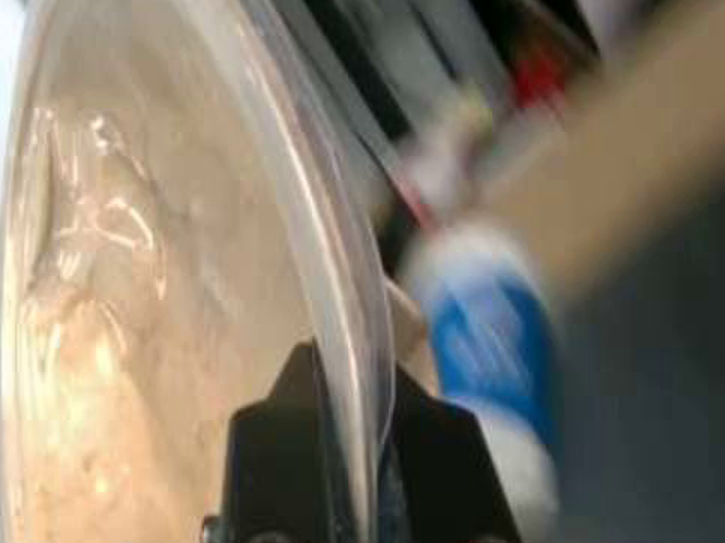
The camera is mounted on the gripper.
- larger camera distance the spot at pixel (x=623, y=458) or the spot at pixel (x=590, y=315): the spot at pixel (x=590, y=315)
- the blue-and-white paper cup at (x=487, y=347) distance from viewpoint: 43.2 cm
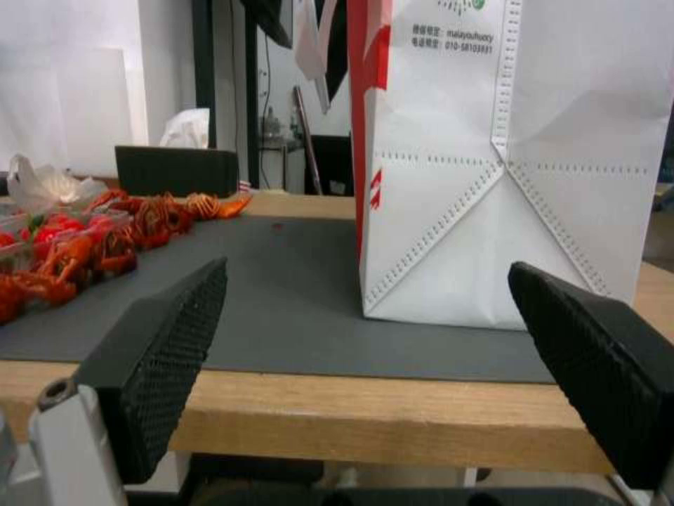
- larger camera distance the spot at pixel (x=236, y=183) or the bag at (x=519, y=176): the spot at pixel (x=236, y=183)
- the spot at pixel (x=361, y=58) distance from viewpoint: 28.7 cm
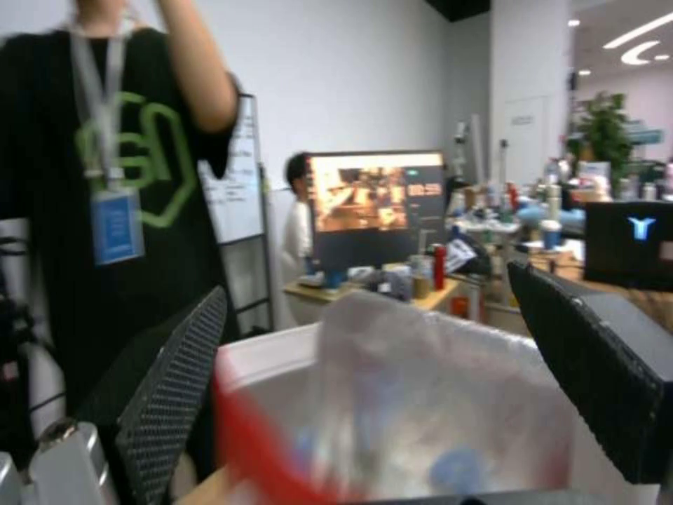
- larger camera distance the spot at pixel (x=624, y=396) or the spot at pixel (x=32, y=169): the spot at pixel (x=32, y=169)
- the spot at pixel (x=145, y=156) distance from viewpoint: 65.7 cm
